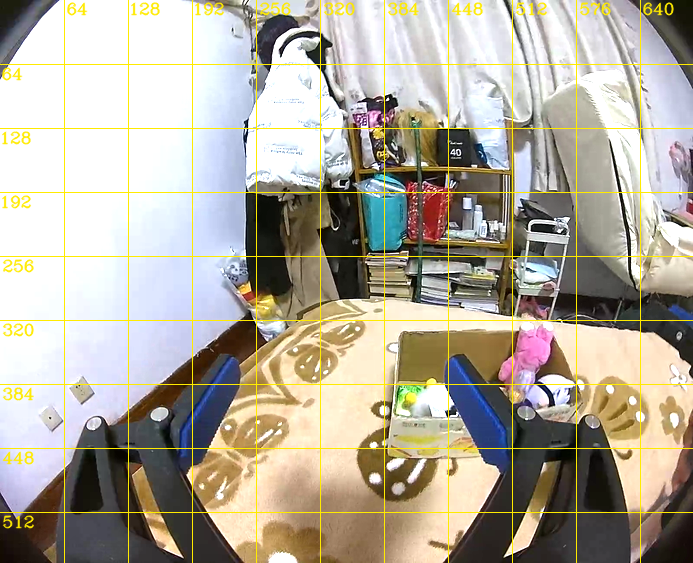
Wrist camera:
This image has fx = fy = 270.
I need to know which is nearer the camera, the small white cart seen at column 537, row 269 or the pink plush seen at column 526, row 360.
The pink plush is in front.
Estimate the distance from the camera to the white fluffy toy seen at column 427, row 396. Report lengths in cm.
29.9 centimeters or so.
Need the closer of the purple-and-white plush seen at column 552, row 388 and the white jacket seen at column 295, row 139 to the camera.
The purple-and-white plush is closest.
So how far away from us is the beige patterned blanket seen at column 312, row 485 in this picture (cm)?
It's about 26.6 centimeters away.
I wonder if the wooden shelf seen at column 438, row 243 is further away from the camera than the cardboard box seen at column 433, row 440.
yes
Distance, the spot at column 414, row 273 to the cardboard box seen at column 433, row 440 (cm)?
99.6 centimeters
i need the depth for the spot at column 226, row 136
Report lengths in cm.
The camera is 109.2 centimeters from the spot at column 226, row 136.
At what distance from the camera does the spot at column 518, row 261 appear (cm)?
Approximately 94.8 centimeters.
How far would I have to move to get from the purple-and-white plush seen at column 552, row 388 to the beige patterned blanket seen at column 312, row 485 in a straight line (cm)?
It comes to 31.9 centimeters.
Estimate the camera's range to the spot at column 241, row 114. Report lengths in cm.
That's 113.3 centimeters.
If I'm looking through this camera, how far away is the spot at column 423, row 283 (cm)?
Roughly 122.8 centimeters from the viewpoint.
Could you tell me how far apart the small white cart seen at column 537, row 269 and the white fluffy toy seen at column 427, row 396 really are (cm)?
I'd say 93.9 centimeters.
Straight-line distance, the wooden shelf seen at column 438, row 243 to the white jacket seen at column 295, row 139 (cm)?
roughly 72.6 centimeters
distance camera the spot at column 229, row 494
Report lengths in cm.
24.5 centimeters from the camera.
